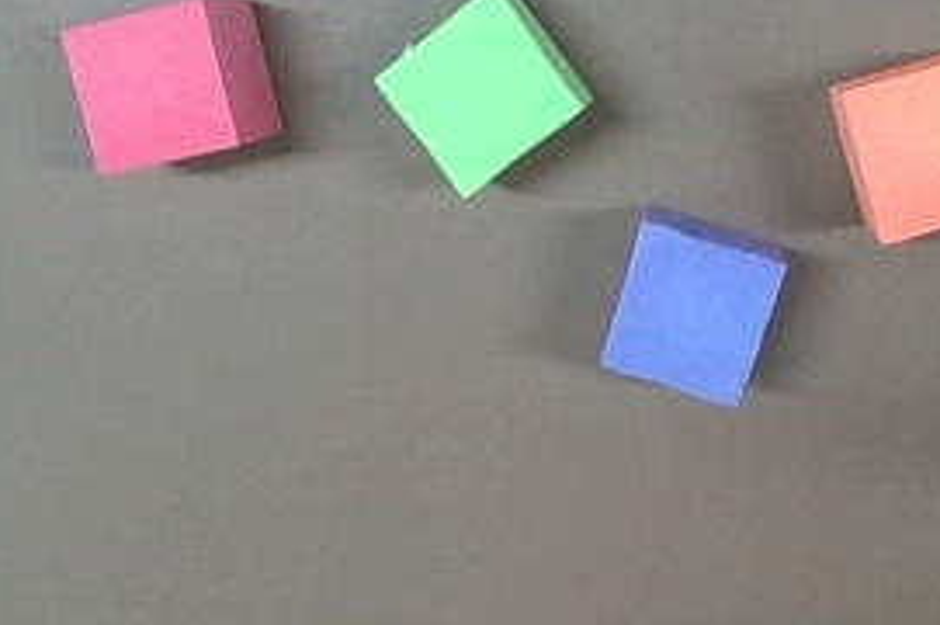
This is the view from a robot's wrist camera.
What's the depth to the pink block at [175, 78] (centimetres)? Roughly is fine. Roughly 52 centimetres from the viewpoint.
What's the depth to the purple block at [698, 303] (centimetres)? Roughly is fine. Roughly 53 centimetres from the viewpoint.
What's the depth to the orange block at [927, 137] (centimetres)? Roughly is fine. Roughly 51 centimetres from the viewpoint.
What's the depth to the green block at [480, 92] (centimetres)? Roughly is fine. Roughly 52 centimetres from the viewpoint.
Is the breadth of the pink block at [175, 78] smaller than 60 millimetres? No
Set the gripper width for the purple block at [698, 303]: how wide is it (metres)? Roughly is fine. It measures about 0.06 metres.
